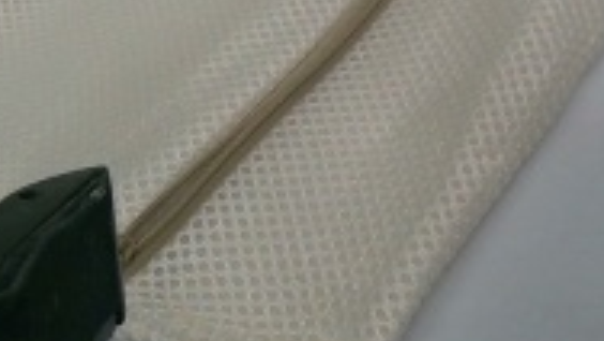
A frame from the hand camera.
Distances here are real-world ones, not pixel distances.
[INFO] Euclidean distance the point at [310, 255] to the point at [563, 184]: 2.6in.
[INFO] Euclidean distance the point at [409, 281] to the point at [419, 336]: 0.5in.
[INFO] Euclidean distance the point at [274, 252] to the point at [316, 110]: 1.8in.
